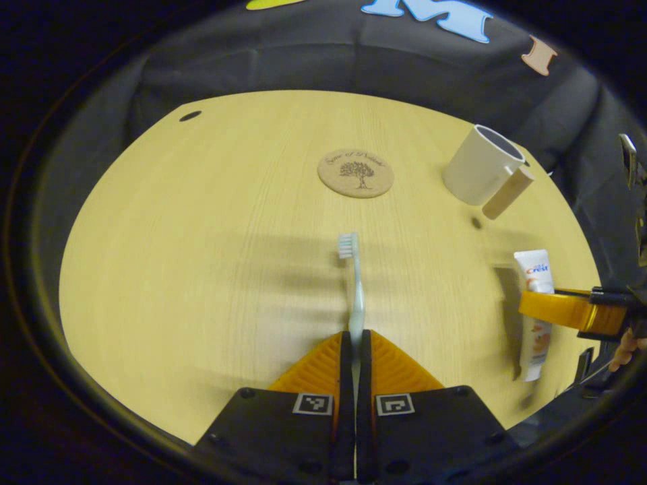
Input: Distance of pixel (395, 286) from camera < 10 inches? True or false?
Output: True
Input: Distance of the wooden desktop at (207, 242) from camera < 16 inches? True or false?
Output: True
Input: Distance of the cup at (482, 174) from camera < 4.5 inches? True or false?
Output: False
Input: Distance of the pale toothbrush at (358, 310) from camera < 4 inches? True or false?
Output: False
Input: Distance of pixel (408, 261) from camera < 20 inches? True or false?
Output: True
